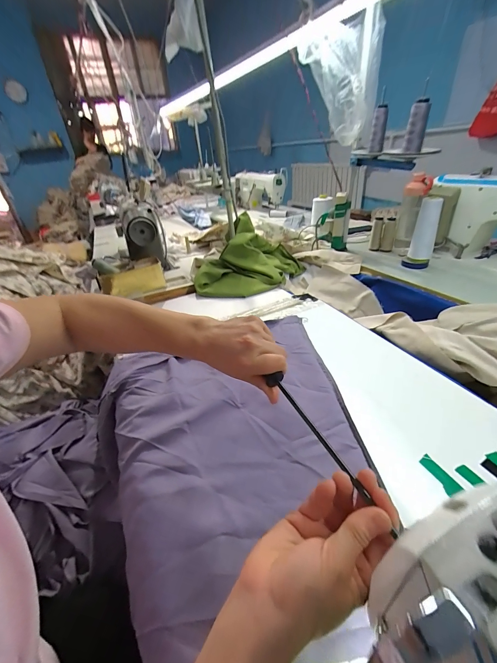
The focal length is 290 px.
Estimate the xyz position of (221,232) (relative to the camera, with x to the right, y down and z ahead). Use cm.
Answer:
(-10.1, -37.4, 109.2)

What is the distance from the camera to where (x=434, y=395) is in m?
0.513

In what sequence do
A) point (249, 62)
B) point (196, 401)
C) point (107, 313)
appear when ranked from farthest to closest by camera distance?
point (249, 62) > point (196, 401) > point (107, 313)

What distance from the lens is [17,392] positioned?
44.52 inches

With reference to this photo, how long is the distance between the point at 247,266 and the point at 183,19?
57.3cm

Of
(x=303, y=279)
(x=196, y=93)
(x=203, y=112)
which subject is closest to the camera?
(x=303, y=279)

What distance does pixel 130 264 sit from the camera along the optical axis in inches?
33.46

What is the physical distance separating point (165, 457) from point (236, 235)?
68.7cm

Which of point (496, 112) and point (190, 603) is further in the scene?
point (496, 112)

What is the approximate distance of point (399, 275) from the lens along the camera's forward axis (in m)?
0.839

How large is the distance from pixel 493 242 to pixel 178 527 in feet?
4.028

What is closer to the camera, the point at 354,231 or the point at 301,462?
the point at 301,462

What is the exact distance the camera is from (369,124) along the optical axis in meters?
0.755

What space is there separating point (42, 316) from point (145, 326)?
11.4 centimetres

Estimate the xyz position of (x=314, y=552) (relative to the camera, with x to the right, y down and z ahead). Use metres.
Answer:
(0.046, 0.156, 0.203)

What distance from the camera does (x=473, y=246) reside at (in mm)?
850

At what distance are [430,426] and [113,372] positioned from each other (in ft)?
2.020

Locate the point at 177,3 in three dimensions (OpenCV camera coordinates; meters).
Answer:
(-0.156, -0.715, 0.631)

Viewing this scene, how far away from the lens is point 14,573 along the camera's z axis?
23.9 cm

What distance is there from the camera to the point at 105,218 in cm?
178.4

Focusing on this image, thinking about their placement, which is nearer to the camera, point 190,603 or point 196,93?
point 190,603

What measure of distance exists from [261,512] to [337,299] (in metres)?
0.700

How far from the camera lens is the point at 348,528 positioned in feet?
0.697
